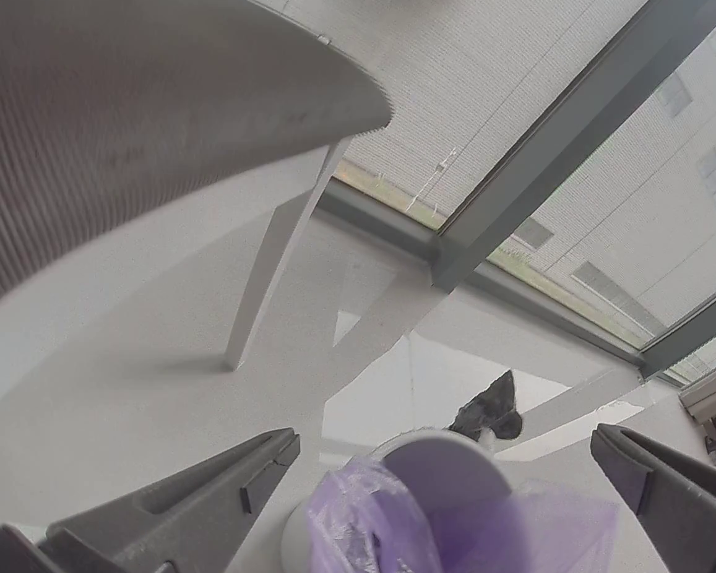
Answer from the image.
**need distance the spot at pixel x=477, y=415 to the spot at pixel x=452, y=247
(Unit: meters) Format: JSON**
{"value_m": 0.428}

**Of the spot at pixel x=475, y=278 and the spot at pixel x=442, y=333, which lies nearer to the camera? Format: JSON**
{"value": "spot at pixel x=442, y=333"}

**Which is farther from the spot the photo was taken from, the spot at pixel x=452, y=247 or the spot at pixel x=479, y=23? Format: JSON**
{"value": "spot at pixel x=452, y=247"}

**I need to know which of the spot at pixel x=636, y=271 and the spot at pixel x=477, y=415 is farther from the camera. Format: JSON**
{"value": "spot at pixel x=636, y=271"}

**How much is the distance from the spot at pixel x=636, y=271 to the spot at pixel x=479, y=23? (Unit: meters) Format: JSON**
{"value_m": 0.976}

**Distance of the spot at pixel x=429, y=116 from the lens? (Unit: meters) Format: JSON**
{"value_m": 0.645}

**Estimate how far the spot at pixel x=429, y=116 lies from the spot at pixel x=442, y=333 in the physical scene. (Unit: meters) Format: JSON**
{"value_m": 0.506}

